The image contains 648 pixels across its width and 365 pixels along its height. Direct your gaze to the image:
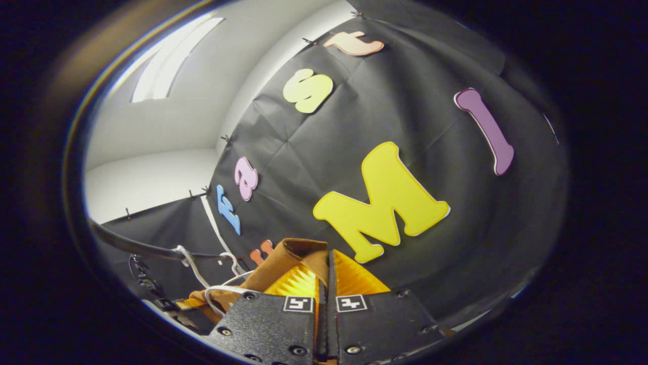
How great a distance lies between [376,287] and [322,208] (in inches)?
18.01

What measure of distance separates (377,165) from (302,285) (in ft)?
1.334

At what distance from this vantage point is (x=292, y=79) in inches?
22.77

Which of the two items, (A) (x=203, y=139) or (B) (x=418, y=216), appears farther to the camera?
(A) (x=203, y=139)

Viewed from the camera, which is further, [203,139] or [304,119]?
[203,139]

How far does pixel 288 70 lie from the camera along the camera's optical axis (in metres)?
0.592

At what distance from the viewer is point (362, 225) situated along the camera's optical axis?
470mm

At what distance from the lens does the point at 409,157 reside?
38.9 centimetres

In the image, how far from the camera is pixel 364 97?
440 mm

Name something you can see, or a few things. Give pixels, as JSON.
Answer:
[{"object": "ceiling light panel", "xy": [167, 61]}]

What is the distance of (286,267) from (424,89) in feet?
1.849

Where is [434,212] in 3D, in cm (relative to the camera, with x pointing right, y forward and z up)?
(29.4, 36.1, -7.8)

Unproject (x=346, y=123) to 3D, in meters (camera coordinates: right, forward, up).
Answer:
(0.069, 0.483, 0.227)

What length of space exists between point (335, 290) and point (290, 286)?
0.097ft

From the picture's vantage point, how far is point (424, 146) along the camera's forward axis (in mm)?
364

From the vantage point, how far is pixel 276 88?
0.633 meters

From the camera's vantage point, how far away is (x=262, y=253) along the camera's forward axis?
72.3 cm

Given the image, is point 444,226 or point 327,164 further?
point 327,164
